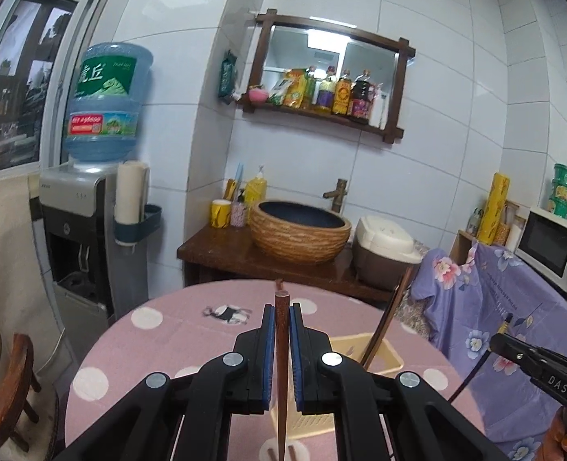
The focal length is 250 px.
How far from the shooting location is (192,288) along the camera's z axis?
59.7 cm

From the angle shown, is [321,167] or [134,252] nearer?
[134,252]

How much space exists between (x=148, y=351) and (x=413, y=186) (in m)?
1.248

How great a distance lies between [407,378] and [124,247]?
2.619 ft

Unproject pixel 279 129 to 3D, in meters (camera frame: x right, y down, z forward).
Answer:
(-0.018, -0.472, 1.099)

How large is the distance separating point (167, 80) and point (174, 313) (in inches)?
29.42

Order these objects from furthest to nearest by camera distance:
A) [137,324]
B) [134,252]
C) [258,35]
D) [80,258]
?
[258,35], [134,252], [80,258], [137,324]

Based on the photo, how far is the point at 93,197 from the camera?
20.41 inches

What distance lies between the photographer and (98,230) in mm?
566

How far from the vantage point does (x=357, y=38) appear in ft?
2.951

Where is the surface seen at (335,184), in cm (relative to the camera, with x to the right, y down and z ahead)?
(24.7, -22.1, 115.3)

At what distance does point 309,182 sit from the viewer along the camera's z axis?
1160 mm

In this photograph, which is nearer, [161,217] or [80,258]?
[80,258]

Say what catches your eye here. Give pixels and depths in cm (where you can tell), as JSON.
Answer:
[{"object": "cream utensil holder", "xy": [379, 356]}, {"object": "pink dotted table", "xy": [167, 341], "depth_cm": 40.7}, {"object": "dark stick", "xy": [387, 320], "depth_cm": 30.8}, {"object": "wooden stool", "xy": [8, 393]}, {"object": "brown wooden chopstick", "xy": [280, 380]}]

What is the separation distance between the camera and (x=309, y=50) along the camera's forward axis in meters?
0.970

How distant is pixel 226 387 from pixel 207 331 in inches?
17.95

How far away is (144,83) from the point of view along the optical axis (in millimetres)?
623

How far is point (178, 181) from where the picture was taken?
792 mm
